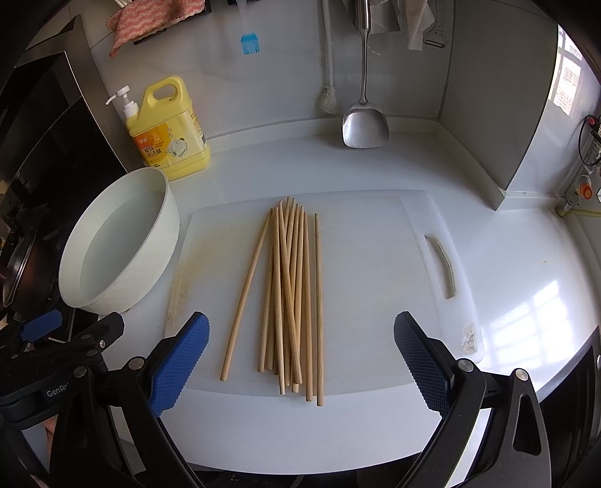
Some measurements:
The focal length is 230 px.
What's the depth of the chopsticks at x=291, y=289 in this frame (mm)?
roughly 254 millimetres

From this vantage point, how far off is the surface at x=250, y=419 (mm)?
roughly 194 millimetres

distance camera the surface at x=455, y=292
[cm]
roughly 24.1 centimetres

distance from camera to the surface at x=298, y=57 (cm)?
roughly 31.6 centimetres

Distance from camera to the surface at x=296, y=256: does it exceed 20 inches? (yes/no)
no

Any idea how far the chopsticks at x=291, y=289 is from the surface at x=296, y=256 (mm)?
roughly 45 millimetres

